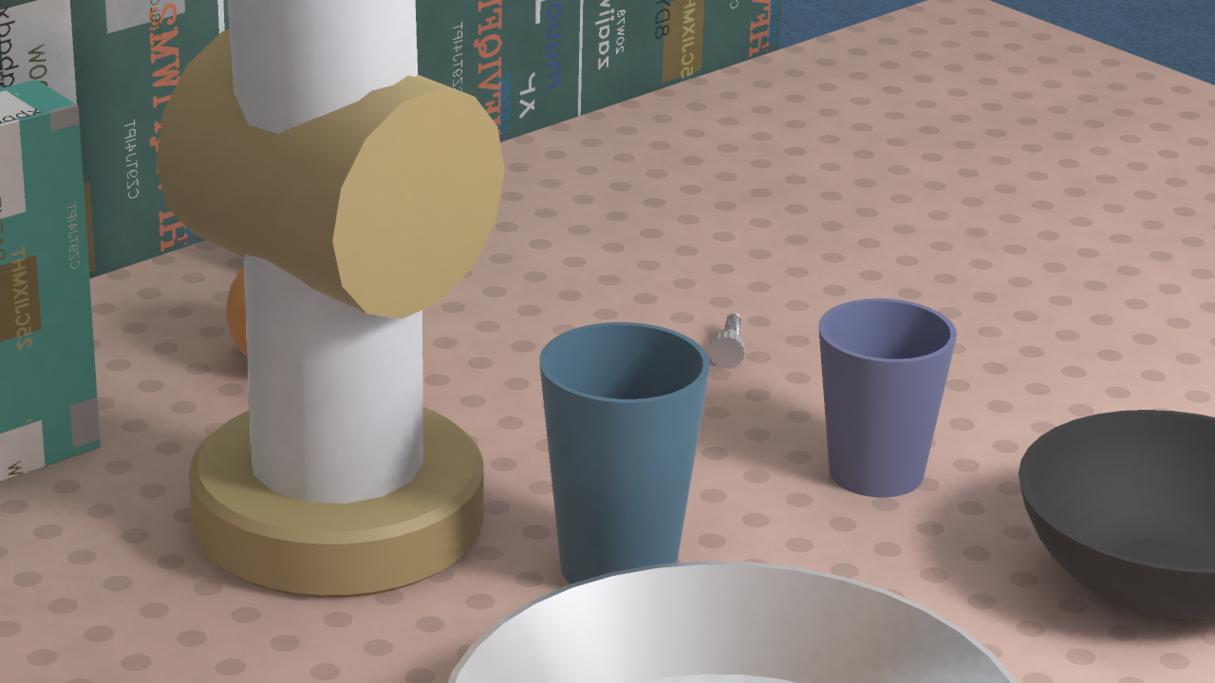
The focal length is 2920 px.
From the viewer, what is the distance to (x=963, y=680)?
4.008 feet

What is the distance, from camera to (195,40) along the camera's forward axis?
1826 mm

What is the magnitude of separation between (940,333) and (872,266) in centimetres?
23.2

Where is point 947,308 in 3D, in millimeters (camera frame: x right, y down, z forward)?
(186, -18, 1596)

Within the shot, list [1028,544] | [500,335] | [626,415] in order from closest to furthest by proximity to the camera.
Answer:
[626,415] < [1028,544] < [500,335]

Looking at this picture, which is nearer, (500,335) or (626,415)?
(626,415)

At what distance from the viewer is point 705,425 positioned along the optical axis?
4.837 ft

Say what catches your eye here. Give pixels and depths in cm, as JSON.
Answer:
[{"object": "bolt", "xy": [728, 344], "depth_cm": 152.2}]

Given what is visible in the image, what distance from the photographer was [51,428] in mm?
1415

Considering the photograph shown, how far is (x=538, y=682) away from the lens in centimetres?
123.6

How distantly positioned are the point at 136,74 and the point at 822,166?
42.7 cm

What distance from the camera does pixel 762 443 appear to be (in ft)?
4.789

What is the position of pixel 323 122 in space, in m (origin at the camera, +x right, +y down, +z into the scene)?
(-0.120, -0.093, 1.237)

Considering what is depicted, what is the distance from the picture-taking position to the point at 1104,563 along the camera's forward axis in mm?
1284

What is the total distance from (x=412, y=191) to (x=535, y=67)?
31.22 inches

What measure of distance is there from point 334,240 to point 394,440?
13.5cm

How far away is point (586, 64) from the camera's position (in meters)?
2.071

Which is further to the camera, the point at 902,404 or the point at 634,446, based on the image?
the point at 902,404
